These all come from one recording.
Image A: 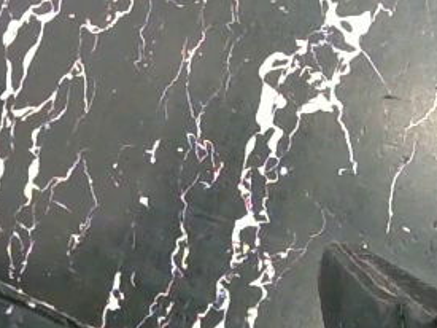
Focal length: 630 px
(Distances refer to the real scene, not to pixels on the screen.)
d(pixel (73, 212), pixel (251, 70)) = 16.1 centimeters
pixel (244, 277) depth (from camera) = 39.3 centimeters
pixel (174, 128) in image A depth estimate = 42.1 centimeters
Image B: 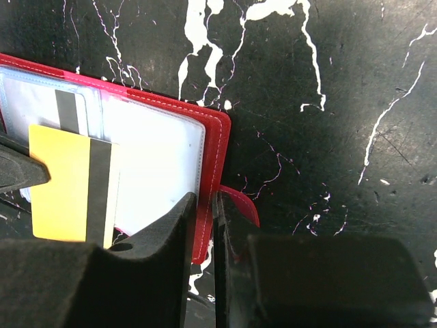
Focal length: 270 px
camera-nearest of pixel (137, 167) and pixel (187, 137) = pixel (187, 137)
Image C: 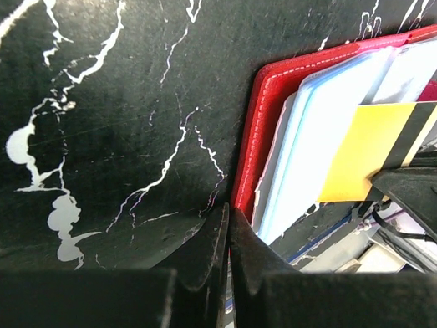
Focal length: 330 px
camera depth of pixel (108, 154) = 8.7 centimeters
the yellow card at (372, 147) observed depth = 18.7 centimeters
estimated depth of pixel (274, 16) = 9.5 centimeters
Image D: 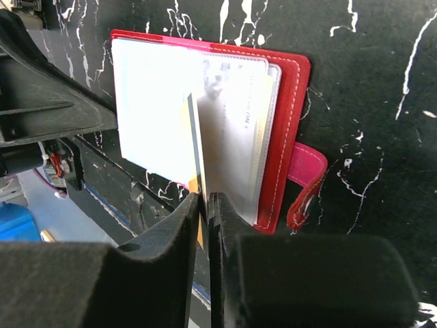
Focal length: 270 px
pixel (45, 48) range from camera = 29.6 centimeters
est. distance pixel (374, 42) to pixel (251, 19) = 5.9 centimeters
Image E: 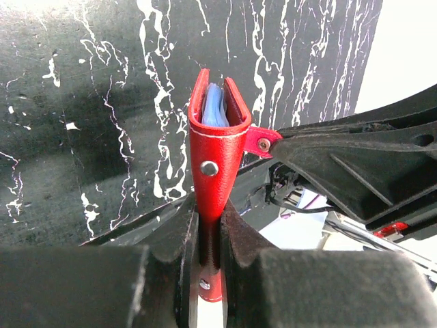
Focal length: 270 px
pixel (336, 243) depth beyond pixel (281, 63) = 42.6 centimeters
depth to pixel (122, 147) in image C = 8.8 centimeters
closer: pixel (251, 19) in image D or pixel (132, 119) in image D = pixel (251, 19) in image D
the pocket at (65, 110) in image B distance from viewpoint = 15.2 centimeters
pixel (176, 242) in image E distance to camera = 8.2 centimeters
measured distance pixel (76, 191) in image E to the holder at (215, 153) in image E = 14.5 centimeters
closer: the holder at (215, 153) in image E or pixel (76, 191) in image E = the holder at (215, 153) in image E
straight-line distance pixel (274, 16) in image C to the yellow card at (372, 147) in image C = 12.2 centimeters
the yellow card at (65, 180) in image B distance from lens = 16.8 centimeters
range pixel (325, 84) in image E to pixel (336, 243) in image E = 49.9 centimeters
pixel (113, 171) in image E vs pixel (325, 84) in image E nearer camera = pixel (113, 171) in image E
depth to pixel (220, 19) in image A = 41.6 centimeters
